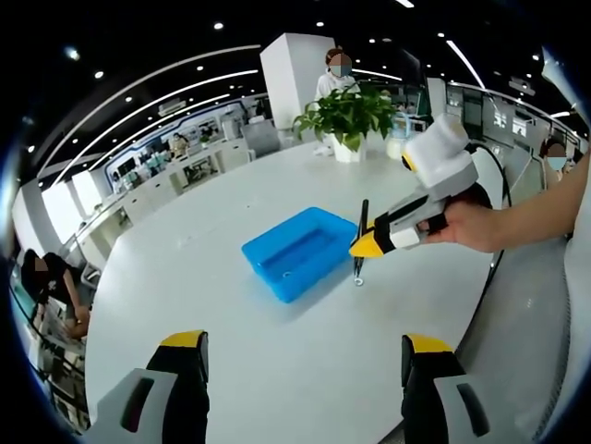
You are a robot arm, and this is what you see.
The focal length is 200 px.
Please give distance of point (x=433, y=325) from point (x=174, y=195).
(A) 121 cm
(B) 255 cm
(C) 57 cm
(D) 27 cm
B
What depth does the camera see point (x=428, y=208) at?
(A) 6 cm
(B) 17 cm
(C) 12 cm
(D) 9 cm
B
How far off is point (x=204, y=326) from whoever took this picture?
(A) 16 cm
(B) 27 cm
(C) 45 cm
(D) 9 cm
B
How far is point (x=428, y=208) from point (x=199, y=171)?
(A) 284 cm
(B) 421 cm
B
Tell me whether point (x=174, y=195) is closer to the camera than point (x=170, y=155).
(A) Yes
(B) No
A
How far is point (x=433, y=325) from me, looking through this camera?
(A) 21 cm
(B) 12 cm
A
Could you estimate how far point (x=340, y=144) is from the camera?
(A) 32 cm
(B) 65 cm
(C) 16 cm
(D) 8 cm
B
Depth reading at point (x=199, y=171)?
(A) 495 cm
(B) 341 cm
B
